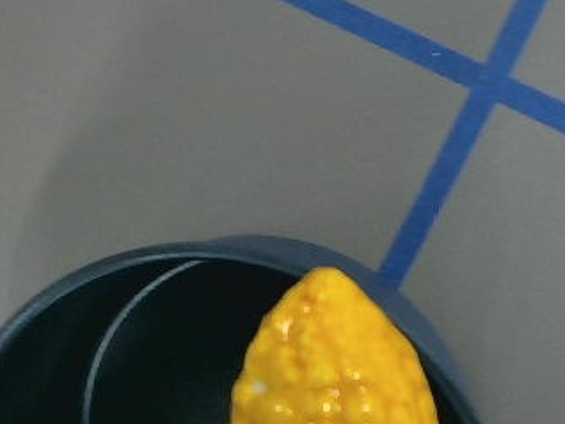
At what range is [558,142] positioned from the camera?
29.7cm

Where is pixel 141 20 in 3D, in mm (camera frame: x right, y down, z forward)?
(-55, -75, 319)

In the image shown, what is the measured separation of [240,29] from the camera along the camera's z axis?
31.3 centimetres

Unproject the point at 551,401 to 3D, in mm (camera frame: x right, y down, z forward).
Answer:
(99, 70, 305)

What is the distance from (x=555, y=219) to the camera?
29.9cm

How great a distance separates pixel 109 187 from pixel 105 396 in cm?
8.3

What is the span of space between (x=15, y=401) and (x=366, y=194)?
147mm

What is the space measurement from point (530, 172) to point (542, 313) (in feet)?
0.169

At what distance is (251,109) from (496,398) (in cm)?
14.2

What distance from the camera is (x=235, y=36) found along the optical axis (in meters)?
0.313

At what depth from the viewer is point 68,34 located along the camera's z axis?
324 millimetres

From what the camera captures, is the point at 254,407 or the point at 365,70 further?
the point at 365,70

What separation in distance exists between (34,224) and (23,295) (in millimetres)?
30

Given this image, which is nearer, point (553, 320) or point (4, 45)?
point (553, 320)

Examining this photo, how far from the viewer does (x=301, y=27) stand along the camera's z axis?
309mm

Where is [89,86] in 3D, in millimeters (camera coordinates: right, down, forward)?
(-77, -50, 324)

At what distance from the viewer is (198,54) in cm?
31.6

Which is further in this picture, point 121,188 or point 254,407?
point 121,188

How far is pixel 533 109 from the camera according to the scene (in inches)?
11.70

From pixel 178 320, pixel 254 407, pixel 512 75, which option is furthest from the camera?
pixel 178 320

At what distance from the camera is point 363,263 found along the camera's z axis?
0.310 m

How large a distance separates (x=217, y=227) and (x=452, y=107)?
0.328 ft

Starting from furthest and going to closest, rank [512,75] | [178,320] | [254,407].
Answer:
[178,320] → [512,75] → [254,407]
